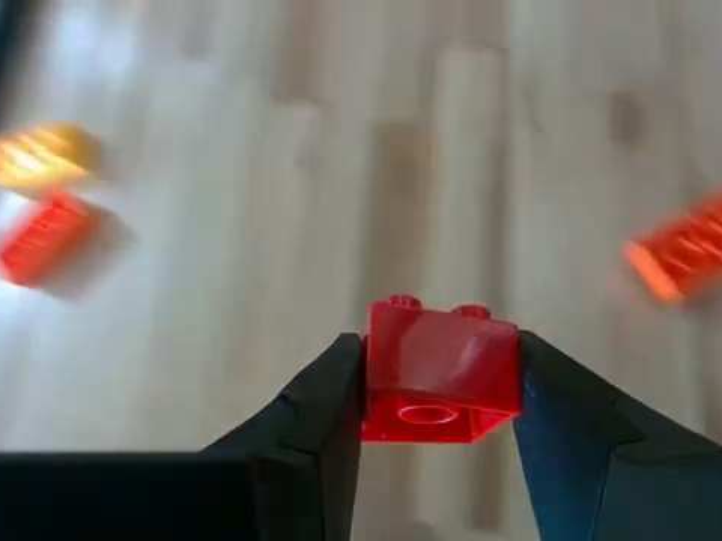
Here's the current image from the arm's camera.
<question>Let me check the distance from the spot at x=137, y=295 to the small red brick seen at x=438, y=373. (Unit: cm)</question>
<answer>The distance is about 28.5 centimeters.</answer>
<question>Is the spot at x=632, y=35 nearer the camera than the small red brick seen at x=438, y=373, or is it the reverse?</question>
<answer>Going with the small red brick seen at x=438, y=373.</answer>
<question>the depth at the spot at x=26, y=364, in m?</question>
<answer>0.335 meters from the camera.</answer>
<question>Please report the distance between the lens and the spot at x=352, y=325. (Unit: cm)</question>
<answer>That's 27.9 centimeters.</answer>
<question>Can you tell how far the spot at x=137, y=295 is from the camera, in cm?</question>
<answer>Maybe 32.7 centimeters.</answer>
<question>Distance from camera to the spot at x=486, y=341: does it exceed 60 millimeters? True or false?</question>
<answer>True</answer>
